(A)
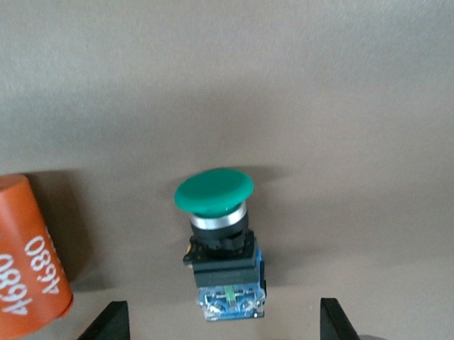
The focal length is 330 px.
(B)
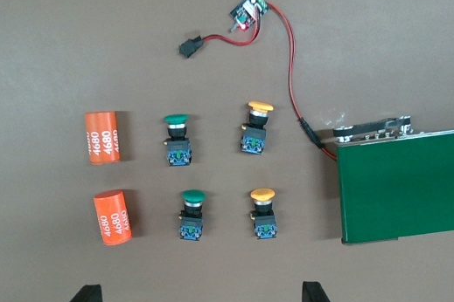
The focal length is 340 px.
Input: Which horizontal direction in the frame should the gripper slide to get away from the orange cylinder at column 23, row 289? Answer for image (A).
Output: Right
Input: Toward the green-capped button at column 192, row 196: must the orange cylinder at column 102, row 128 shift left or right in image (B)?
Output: Right
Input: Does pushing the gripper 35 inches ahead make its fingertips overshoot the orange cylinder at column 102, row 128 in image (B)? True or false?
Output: True
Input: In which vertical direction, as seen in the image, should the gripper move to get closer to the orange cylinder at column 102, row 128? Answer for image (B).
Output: Up
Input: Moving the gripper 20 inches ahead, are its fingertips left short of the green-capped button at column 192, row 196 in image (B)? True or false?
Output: False
